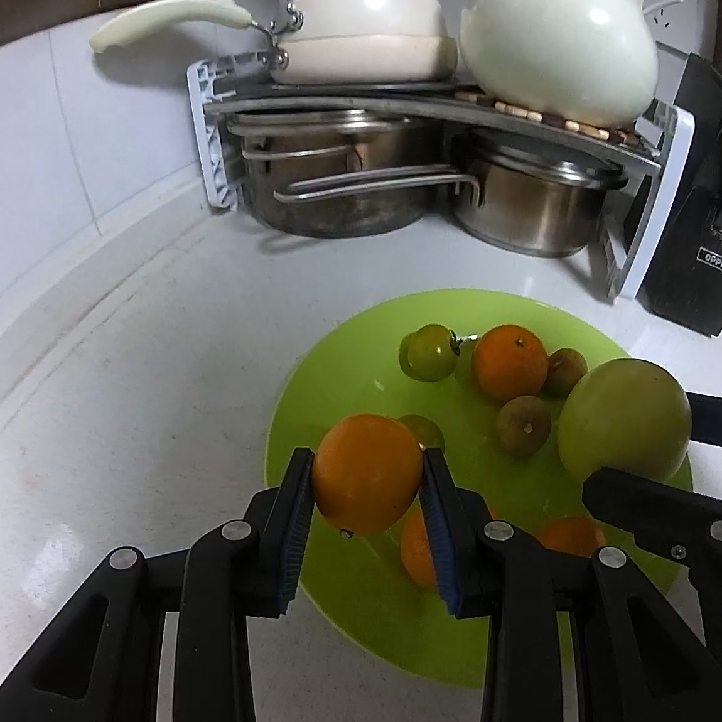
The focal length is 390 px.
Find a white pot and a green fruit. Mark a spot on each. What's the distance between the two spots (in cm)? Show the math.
White pot: at (589, 63), depth: about 15.3 cm
Green fruit: at (428, 434), depth: about 16.3 cm
Difference across the image: about 24.1 cm
Depth difference = 16.3 - 15.3 = 1.0 cm
Distance = sqrt(difference across the image^2 + depth difference^2) = sqrt(24.1^2 + 1.0^2) = 24.1 cm
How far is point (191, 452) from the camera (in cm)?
18.6
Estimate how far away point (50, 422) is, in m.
0.192
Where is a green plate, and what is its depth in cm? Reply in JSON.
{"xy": [358, 584], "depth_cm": 12.9}
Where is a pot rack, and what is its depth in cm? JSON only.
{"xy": [226, 85], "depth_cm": 28.0}
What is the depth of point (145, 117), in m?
0.257
